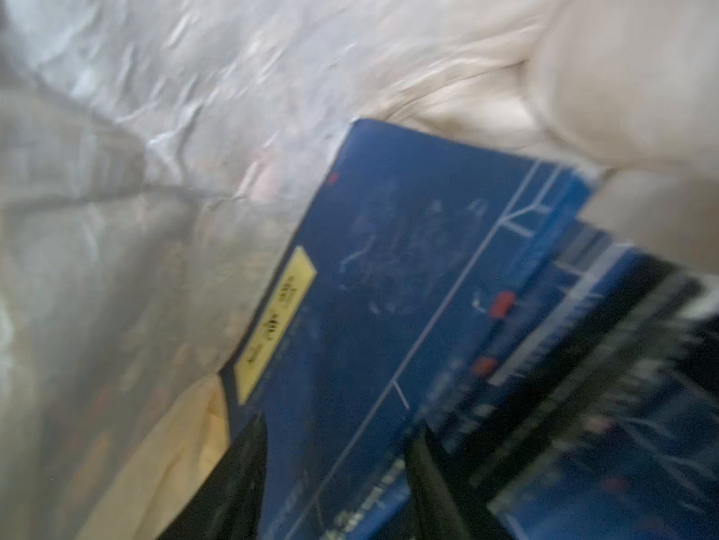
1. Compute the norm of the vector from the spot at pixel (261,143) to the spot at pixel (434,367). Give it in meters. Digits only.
0.095
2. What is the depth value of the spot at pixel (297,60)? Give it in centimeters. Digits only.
9.9
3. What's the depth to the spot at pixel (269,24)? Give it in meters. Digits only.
0.085
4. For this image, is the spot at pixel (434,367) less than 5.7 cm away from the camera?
no
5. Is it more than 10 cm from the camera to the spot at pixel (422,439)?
no
